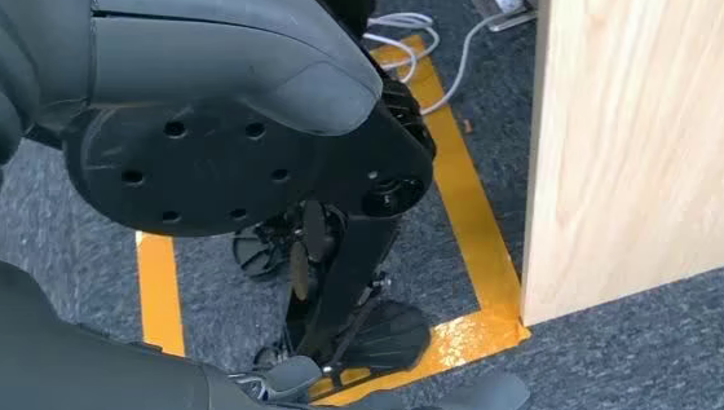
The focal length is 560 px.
### For this photo, is pixel <352, 217> or pixel <526, 270> closer to the camera?
Pixel <352, 217>.

### Depth to pixel <210, 168>, please. Measure in m.
0.258 m.

### Quick one: pixel <212, 298> nearer the lens than pixel <338, 1>?
No.

### dist pixel <49, 261> to pixel <338, 1> in m?
0.682 m.

### Report the depth value at pixel <49, 261>. Measure in m.
0.892 m.

### For this image, determine the depth of pixel <391, 219>. Measure in m.
0.437 m.

### What distance is there between pixel <391, 219> and pixel <352, 217> in m?
0.032 m.

